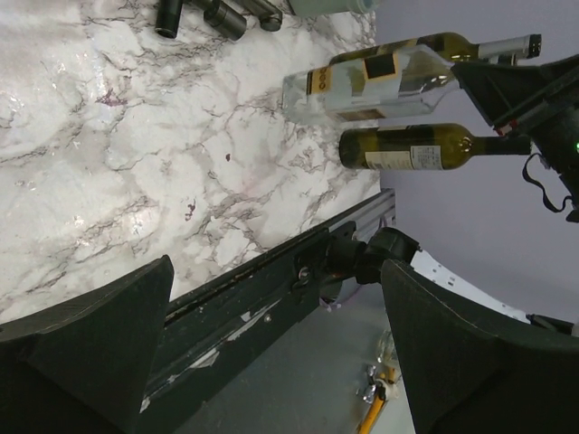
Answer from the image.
**For this image, determine the depth of the spot at pixel (16, 302).
[A] 18.7 centimetres
[B] 38.8 centimetres
[C] 55.9 centimetres
[D] 26.9 centimetres**
[D]

**What is the depth value of the spot at pixel (340, 166)?
[A] 65.5 centimetres
[B] 115.7 centimetres**
[A]

**Would you say the spot at pixel (413, 145) sits under 30 centimetres away from the camera?
[A] No
[B] Yes**
[A]

**Tell me the distance from the viewpoint to the spot at pixel (437, 288).
[A] 10.7 centimetres
[B] 2.0 centimetres
[C] 6.1 centimetres
[D] 3.5 centimetres**
[A]

**The spot at pixel (373, 72) and the spot at pixel (469, 405): which of them is farther from the lens?
[A] the spot at pixel (373, 72)
[B] the spot at pixel (469, 405)**
[A]

